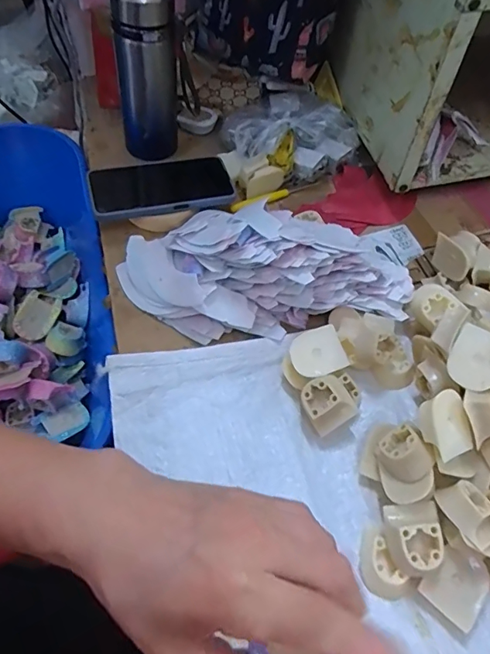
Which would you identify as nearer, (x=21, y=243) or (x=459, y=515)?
(x=459, y=515)

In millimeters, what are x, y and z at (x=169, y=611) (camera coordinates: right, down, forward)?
(-32, 120, 214)

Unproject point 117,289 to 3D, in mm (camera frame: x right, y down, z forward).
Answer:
(-137, -41, 507)

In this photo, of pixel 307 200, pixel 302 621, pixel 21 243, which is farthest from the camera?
pixel 21 243

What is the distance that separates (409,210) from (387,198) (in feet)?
0.11

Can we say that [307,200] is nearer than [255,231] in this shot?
No

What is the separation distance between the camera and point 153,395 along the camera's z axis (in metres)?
0.44

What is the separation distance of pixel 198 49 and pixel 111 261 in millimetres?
312

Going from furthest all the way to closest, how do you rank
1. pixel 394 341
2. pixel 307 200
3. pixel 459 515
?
1. pixel 307 200
2. pixel 394 341
3. pixel 459 515

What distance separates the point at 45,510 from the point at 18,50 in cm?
141.4

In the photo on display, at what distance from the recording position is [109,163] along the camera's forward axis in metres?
0.56

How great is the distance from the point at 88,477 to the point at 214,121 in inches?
21.33

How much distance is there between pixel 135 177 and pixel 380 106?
316 mm

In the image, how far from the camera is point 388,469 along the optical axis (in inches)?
15.43

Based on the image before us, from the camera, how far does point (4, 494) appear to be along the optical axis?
0.25m

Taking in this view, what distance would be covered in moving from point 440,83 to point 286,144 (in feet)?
0.66

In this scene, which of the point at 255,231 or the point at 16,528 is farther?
the point at 255,231

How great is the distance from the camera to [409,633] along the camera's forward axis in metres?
0.37

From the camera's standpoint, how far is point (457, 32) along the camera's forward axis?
38.3 centimetres

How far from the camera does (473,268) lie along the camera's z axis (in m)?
0.49

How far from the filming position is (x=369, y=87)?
549mm

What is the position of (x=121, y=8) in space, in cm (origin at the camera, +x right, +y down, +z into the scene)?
(-13.0, -33.4, 46.6)

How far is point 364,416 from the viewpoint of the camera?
1.478ft
